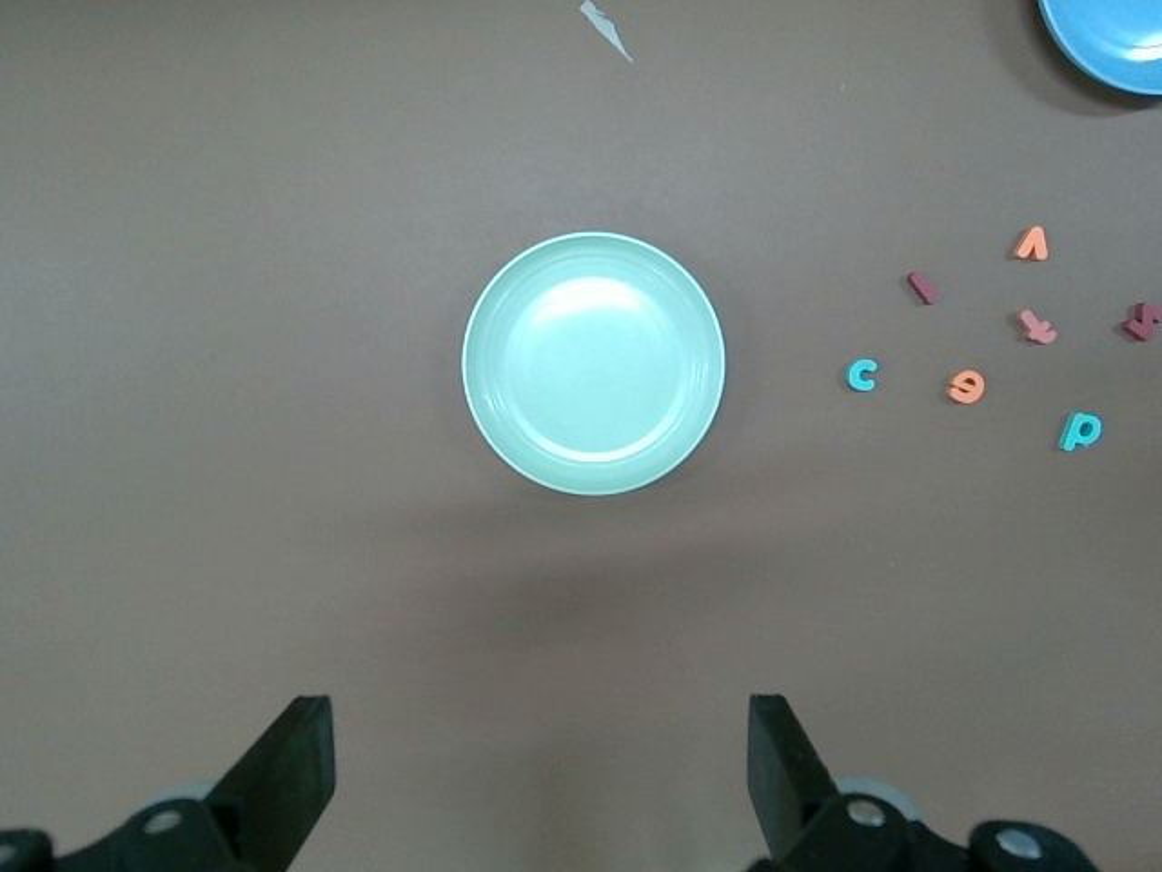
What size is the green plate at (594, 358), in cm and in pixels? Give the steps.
Real span ≈ 19.7 cm
Opposite edges: (593, 233), (593, 495)
Apparent span = 495 - 233 = 262 px
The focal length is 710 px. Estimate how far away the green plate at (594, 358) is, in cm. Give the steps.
Depth = focal length · real span / apparent span = 710 · 19.7 / 262 = 53.4 cm
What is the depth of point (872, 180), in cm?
53.3
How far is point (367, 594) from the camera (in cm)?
58.7
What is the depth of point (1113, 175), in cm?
53.1
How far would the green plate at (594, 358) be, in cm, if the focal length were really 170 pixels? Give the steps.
Depth = focal length · real span / apparent span = 170 · 19.7 / 262 = 12.8 cm
